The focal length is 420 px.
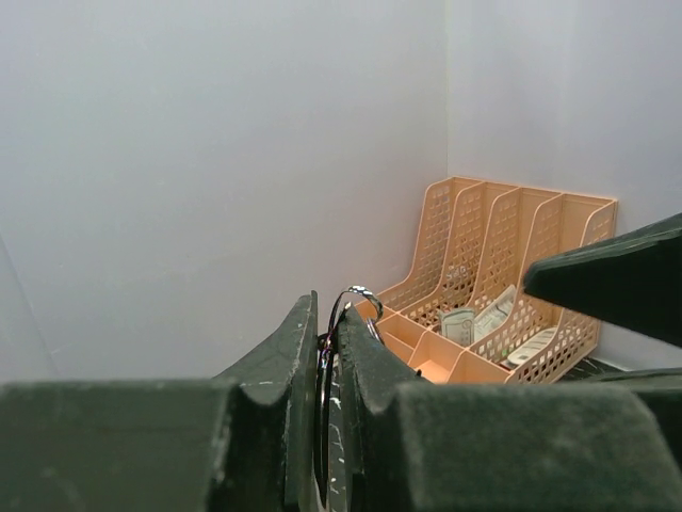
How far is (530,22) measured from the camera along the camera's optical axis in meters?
0.662

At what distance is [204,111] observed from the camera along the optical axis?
0.591m

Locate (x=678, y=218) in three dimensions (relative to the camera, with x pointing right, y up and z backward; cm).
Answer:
(13.1, 1.6, -15.7)

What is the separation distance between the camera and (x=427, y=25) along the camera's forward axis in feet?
2.514

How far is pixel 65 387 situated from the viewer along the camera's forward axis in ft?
0.110

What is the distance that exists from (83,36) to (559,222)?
0.743 meters

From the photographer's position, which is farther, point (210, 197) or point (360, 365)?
point (210, 197)

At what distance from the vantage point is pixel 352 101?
2.378 feet

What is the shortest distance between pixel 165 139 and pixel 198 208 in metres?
0.107

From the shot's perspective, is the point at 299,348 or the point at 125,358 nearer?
the point at 299,348

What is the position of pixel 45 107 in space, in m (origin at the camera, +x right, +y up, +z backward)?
(-0.340, 0.179, -0.486)

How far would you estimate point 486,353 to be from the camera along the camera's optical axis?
0.681 m

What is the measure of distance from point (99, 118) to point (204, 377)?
0.409 meters

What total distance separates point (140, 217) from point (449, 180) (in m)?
0.596

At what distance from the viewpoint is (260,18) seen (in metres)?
0.601

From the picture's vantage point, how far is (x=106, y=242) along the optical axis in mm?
556

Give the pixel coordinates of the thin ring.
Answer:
(351, 293)
